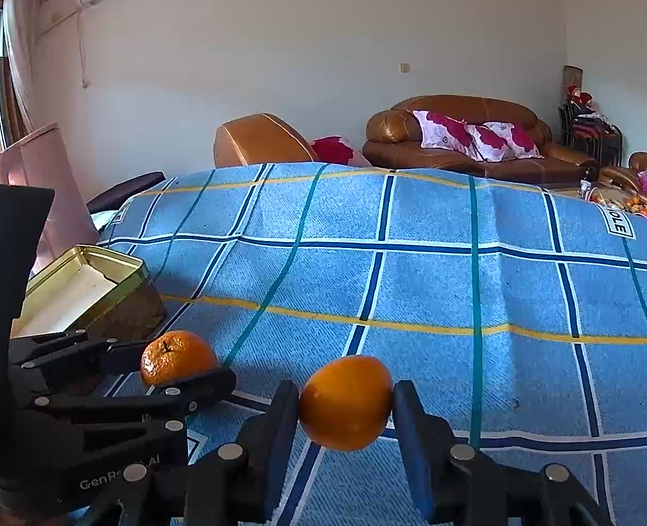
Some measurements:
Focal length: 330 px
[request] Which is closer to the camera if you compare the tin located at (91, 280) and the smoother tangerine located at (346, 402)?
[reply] The smoother tangerine
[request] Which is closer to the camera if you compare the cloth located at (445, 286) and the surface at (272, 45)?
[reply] The cloth located at (445, 286)
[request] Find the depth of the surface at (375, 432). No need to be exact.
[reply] 10 cm
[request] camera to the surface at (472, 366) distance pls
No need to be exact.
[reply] 17 cm
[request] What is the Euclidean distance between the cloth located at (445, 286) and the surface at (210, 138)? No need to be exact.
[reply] 243 cm
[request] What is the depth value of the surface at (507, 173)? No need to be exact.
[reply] 197 cm
